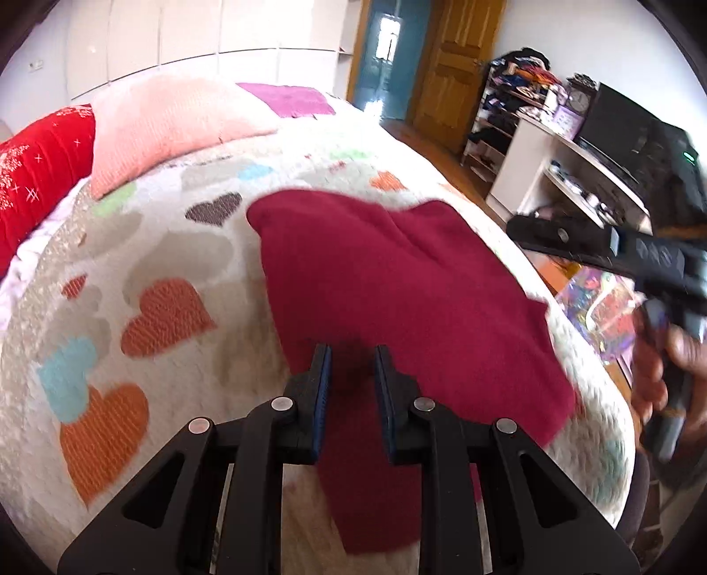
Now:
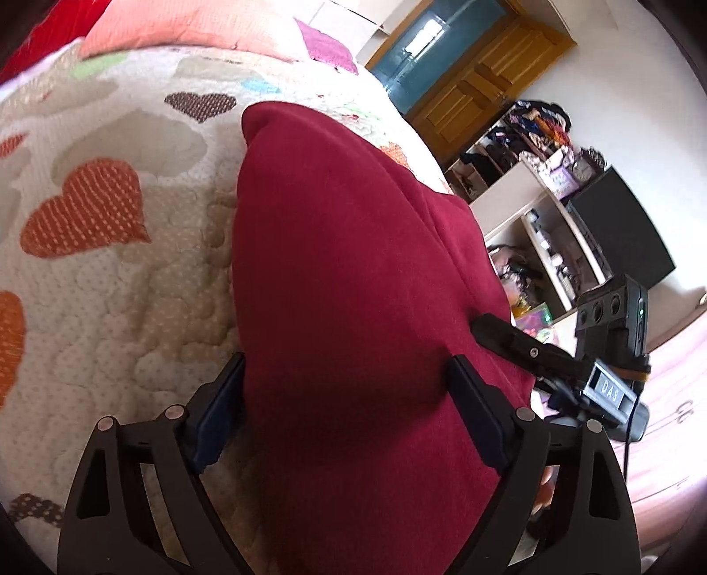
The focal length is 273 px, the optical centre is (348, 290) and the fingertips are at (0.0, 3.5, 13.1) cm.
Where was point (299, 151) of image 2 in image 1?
[294, 236]
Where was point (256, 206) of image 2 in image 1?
[279, 285]
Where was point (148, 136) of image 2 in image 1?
[185, 251]
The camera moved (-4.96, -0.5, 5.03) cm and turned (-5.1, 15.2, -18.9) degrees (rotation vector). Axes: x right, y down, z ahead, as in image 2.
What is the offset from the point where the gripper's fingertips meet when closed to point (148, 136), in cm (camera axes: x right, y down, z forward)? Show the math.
Same point in image 1: (185, 251)
Lens distortion: too large to triangulate
Depth ≈ 14.4 cm
Right of the camera ≈ -15.7 cm
Down from the camera ≈ -12.1 cm
From the fingertips = (right, down, depth) − fingertips = (-15.7, -12.1, 14.4) − (0.0, 3.5, 13.1) = (-15.7, -15.6, 1.3) cm
Is that point where the fingertips would close? no
